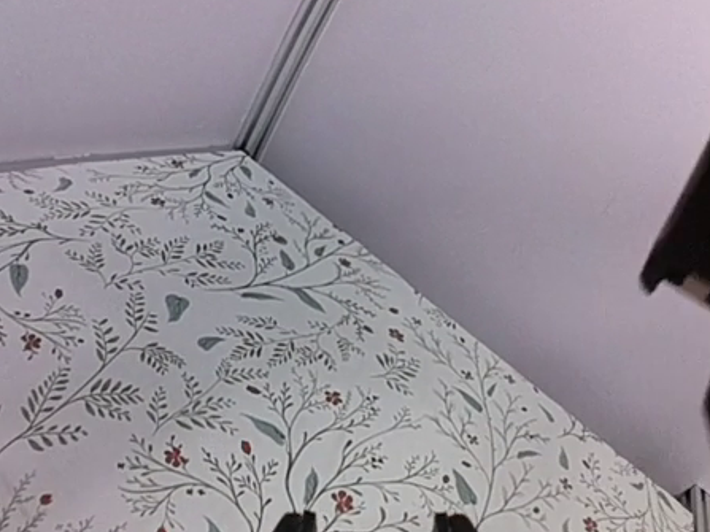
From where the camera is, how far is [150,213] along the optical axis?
0.461 metres

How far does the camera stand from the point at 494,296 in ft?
2.022

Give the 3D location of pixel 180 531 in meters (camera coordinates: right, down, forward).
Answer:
(-0.091, 0.136, 0.247)

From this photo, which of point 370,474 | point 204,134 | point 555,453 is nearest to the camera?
point 370,474

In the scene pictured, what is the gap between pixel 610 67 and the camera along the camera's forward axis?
0.501m

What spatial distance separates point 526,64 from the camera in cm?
54.4

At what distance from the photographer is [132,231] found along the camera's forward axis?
430 mm

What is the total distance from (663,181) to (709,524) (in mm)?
393

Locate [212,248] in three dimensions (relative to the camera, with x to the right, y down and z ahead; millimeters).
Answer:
(-126, -15, 466)

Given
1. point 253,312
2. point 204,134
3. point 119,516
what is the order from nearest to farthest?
point 119,516 → point 253,312 → point 204,134

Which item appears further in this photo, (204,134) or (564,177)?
(204,134)

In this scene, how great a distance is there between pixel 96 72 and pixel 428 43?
366mm

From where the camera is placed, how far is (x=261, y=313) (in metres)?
0.428

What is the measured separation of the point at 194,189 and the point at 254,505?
1.141 ft

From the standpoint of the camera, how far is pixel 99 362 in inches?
12.11

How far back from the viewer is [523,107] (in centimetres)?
55.6

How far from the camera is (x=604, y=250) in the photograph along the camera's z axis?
1.793 ft

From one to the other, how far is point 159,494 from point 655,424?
1.793 ft

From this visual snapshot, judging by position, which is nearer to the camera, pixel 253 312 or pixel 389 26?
pixel 253 312

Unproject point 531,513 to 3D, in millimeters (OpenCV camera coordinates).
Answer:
(137, 196, 381)

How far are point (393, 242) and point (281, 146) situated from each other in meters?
0.202

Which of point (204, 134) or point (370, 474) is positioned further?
point (204, 134)

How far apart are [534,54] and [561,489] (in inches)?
17.38
